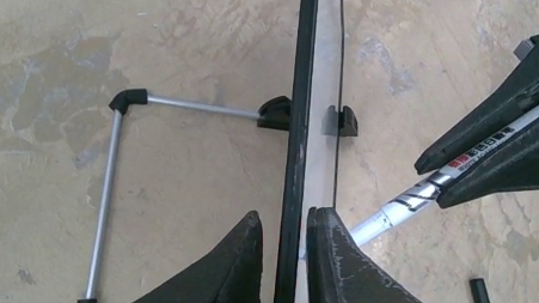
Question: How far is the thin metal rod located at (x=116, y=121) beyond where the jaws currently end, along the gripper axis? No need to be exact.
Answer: around 15 cm

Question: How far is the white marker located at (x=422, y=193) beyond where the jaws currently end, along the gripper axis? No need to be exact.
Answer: around 4 cm

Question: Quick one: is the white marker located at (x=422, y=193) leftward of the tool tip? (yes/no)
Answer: no

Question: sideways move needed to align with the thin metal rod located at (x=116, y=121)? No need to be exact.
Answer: left 12 cm

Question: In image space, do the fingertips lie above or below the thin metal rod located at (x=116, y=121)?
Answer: below

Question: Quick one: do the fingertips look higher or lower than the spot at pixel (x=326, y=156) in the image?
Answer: lower

